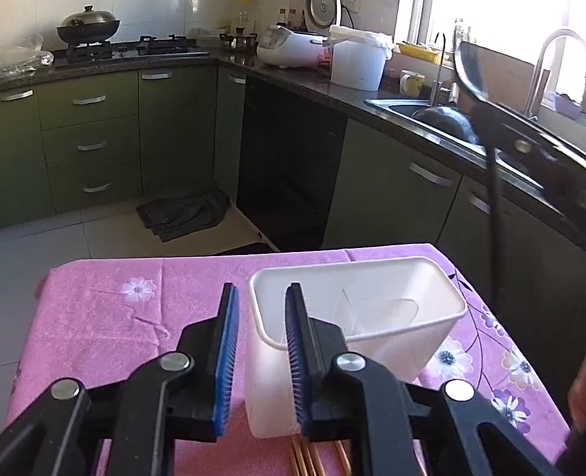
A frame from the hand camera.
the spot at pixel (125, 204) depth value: 1745 millimetres.
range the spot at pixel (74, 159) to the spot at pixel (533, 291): 1759 millimetres.
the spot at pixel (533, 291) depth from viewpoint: 649 millimetres.
